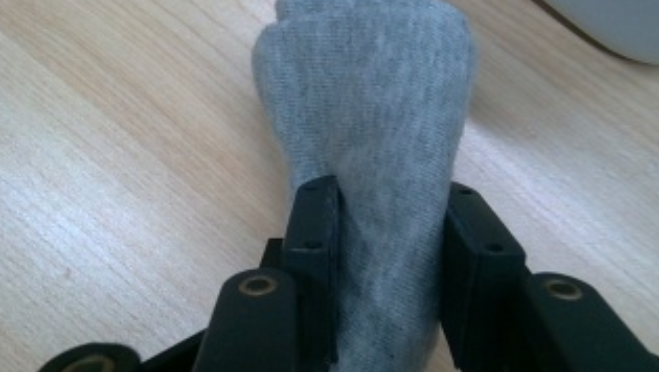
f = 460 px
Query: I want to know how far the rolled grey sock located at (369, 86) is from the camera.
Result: The rolled grey sock located at (369, 86) has a depth from the camera of 0.08 m.
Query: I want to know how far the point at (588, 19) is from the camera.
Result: The point at (588, 19) has a depth from the camera of 0.13 m.
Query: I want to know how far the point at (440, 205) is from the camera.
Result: The point at (440, 205) has a depth from the camera of 0.08 m.
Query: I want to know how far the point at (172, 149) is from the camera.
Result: The point at (172, 149) has a depth from the camera of 0.13 m.
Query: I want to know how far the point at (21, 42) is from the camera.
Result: The point at (21, 42) has a depth from the camera of 0.14 m.
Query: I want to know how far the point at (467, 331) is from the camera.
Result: The point at (467, 331) has a depth from the camera of 0.07 m.
